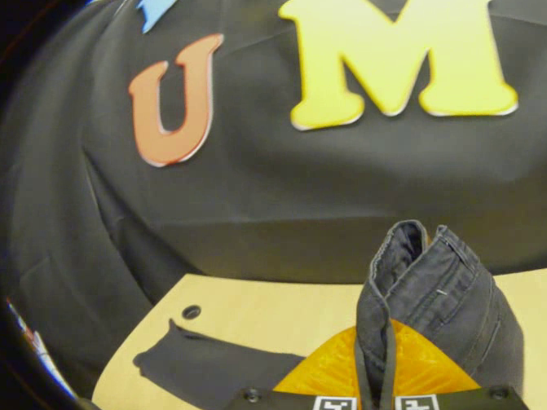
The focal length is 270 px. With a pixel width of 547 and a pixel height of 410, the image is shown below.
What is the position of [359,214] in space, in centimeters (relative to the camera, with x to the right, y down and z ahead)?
(14.2, 1.8, 41.7)

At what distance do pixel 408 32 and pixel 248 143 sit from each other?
1.099ft

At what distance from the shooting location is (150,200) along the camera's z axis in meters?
0.608

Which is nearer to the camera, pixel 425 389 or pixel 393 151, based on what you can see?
pixel 425 389

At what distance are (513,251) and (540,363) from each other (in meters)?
0.262

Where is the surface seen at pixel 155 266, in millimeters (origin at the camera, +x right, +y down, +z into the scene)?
(-373, 189, 712)

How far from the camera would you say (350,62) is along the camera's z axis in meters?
0.332

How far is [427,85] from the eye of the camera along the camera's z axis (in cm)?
29.3

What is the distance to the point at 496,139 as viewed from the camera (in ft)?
0.879

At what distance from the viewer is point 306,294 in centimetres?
52.2

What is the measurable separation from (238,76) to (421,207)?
41.2 cm

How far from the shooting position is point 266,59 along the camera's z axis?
0.389m

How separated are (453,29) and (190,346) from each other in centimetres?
79.3

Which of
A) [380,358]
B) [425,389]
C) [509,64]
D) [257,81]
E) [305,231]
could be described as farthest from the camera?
[305,231]

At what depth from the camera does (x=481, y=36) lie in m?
0.219

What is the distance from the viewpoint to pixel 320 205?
44.2cm

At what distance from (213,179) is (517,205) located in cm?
55.8

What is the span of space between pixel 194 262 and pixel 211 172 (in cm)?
30.2

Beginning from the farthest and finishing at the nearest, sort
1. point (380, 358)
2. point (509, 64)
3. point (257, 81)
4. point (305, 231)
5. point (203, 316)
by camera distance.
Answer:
point (203, 316) → point (305, 231) → point (257, 81) → point (509, 64) → point (380, 358)

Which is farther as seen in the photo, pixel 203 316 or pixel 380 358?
pixel 203 316

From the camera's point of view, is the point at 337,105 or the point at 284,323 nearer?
the point at 337,105

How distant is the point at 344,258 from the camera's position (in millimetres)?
478

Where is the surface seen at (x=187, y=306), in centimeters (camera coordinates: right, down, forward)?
(-24.2, 27.4, 59.7)
